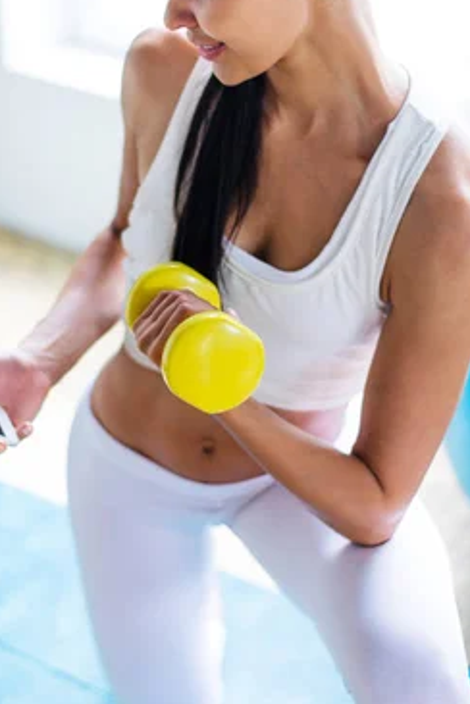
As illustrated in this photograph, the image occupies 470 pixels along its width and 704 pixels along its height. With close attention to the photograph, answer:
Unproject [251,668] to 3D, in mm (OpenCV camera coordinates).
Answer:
(25, 485, 2336)

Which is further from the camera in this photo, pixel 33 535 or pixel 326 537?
pixel 33 535

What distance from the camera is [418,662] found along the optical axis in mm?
1724

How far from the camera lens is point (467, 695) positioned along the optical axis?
1.75 meters

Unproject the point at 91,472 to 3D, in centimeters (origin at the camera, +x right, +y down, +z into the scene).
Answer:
(-19, 16, 201)

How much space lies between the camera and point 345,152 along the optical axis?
1.73 m

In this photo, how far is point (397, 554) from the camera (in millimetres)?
1810

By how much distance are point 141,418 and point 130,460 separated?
0.06 meters

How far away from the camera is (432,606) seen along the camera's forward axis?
1.77 metres

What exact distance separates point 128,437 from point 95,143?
148 cm

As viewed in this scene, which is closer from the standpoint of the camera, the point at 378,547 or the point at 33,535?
the point at 378,547

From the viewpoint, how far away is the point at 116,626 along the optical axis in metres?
2.02

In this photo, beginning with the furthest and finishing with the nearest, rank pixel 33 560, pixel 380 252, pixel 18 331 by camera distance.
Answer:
1. pixel 18 331
2. pixel 33 560
3. pixel 380 252

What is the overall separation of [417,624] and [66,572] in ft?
3.03

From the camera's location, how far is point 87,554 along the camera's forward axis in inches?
80.0

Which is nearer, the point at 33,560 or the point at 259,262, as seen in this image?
the point at 259,262

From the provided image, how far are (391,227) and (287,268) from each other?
16 cm

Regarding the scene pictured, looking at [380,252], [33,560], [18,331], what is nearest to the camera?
[380,252]

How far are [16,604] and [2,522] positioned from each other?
9.1 inches

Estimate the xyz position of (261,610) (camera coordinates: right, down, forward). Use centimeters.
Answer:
(4, 42, 246)

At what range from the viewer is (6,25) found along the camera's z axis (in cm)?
337

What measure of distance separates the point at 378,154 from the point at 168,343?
1.09 feet

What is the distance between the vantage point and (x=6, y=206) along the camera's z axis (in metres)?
3.62
